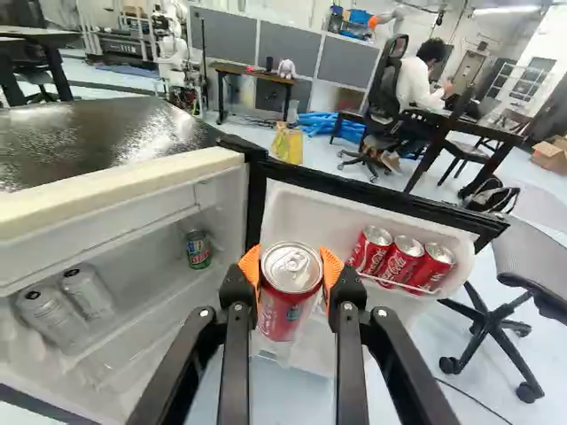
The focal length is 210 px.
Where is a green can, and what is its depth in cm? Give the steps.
Position in the image: (198, 248)
Opposite edges: (186, 250), (211, 248)
Size in the image = √((211 − 186)² + (250 − 248)²) = 25 px
True size ≈ 6.7 cm
Depth = focal length × true size ÷ size in the image = 210 × 6.7 ÷ 25 = 56.3 cm
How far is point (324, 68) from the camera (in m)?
3.085
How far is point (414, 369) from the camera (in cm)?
9.2
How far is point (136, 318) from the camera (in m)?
0.499
